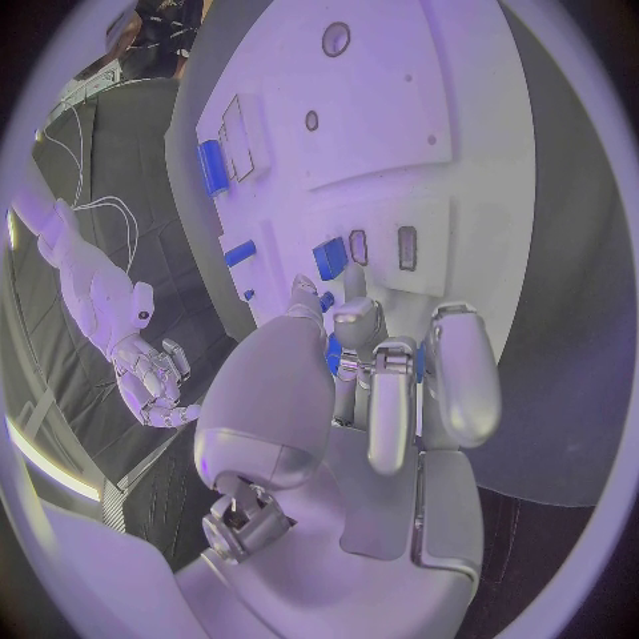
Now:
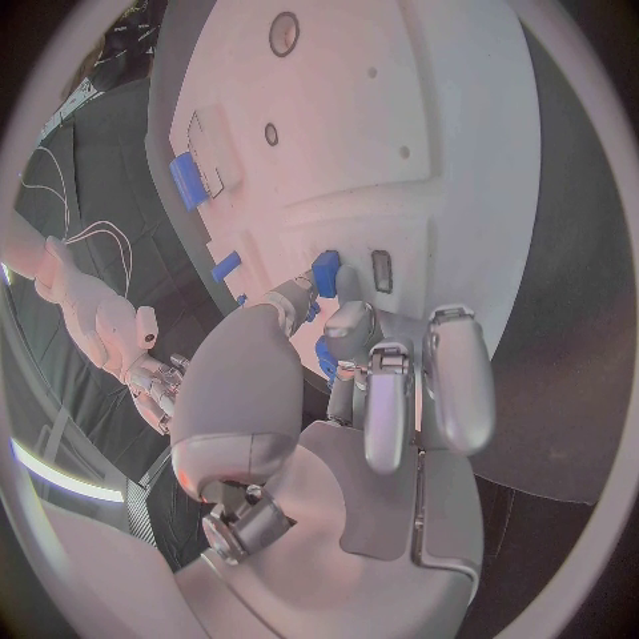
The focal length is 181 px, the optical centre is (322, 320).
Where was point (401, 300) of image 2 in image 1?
[423, 278]
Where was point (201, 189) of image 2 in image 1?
[225, 177]
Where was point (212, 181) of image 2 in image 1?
[240, 165]
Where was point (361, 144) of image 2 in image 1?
[395, 131]
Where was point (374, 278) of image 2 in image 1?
[399, 256]
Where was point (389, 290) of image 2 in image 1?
[413, 268]
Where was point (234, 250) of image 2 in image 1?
[250, 239]
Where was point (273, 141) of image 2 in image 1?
[312, 127]
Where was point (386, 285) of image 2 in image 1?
[410, 262]
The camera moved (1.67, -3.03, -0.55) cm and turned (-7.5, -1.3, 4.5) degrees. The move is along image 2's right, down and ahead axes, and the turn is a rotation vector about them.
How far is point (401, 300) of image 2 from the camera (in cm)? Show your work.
Same point in image 1: (423, 278)
Lens distortion: too large to triangulate
Depth ≈ 10.5 cm
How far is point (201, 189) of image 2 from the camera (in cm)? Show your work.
Same point in image 1: (225, 177)
Lens distortion: too large to triangulate
Depth ≈ 18.0 cm
